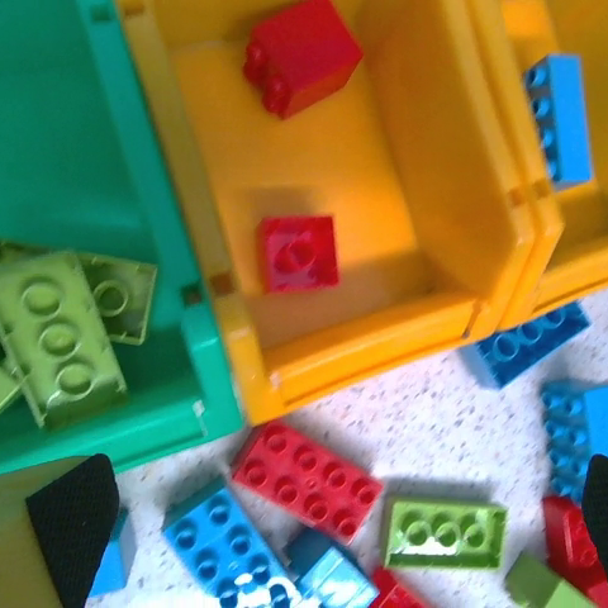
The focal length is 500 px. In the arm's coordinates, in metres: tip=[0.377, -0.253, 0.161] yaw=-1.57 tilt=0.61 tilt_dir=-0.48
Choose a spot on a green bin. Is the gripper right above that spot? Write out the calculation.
Green bin: pixel (53, 152)
Where the gripper would land: (269, 406)
Gap right in the picture ≈ -0.089 m
Gap up in the picture ≈ 0.104 m
Picture right, in the arm's axes = (cos(yaw), sin(yaw)) = (cos(-1.57), sin(-1.57)) = (0.001, -1.000)
Picture up, in the arm's axes = (-sin(yaw), cos(yaw)) = (1.000, 0.001)
Move = gap right · picture right + gap up · picture up = -0.089 · (0.001, -1.000) + 0.104 · (1.000, 0.001) = (0.104, 0.089) m
Target = tip + move = (0.377, -0.253) + (0.104, 0.089) = (0.481, -0.164) m
Length of the move = √(0.104² + 0.089²) = 0.137 m
Lined up (within 0.02 m)? 0.137 ≥ 0.02, so no
